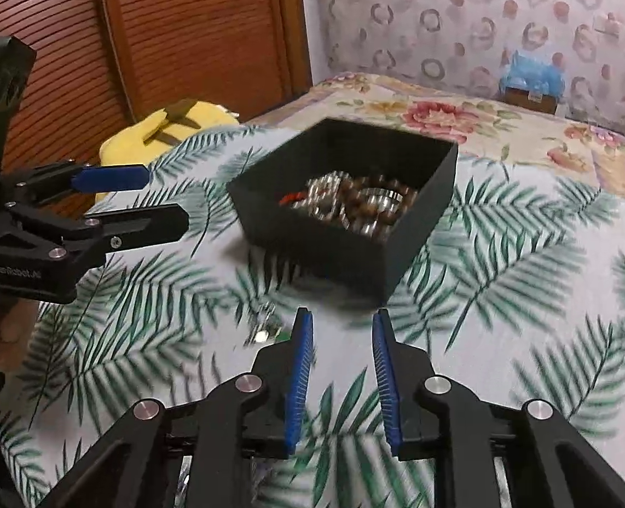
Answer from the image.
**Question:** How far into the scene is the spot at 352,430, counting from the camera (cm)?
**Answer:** The spot at 352,430 lies at roughly 15.5 cm from the camera.

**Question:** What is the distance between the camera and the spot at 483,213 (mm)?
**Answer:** The spot at 483,213 is at a depth of 253 mm.

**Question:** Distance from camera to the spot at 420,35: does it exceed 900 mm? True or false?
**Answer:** True.

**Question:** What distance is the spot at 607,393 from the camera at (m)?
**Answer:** Seen from the camera, the spot at 607,393 lies at a depth of 0.127 m.

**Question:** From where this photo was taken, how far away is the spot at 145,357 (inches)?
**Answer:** The z-distance from the camera to the spot at 145,357 is 8.0 in.

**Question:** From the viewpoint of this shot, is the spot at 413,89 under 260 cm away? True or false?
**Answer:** True.

